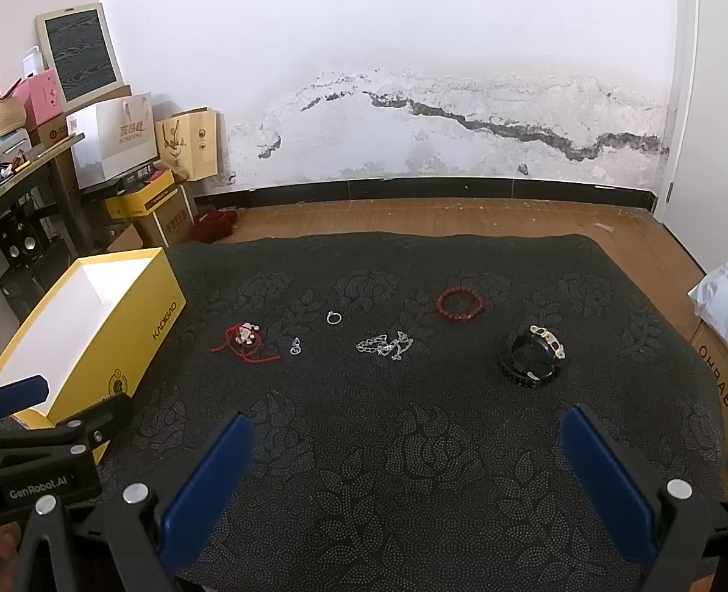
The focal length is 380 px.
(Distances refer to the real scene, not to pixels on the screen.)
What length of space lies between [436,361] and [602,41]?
168.2cm

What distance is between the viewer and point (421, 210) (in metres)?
1.673

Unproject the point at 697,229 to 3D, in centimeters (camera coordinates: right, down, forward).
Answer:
(144.9, -31.8, 114.5)

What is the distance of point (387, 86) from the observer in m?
1.468

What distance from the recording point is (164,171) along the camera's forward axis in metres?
1.449

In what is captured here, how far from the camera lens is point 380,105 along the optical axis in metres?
1.527

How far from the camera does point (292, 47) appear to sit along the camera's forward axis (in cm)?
139.4

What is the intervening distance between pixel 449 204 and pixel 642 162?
1.049 meters

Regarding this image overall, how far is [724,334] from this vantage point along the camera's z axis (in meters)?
0.549

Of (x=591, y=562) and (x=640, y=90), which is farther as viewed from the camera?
(x=640, y=90)

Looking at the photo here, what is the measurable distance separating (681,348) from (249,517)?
57.0 centimetres

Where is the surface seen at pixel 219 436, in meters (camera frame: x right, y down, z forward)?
(-0.041, 0.038, 0.094)

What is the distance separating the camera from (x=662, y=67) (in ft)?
3.549

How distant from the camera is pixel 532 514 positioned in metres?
0.268

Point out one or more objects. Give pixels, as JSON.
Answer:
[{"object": "red cord", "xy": [244, 343]}]

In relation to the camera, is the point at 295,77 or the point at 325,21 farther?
the point at 295,77

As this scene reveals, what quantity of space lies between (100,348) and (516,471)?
19.07 inches

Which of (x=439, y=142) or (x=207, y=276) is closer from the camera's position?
(x=207, y=276)
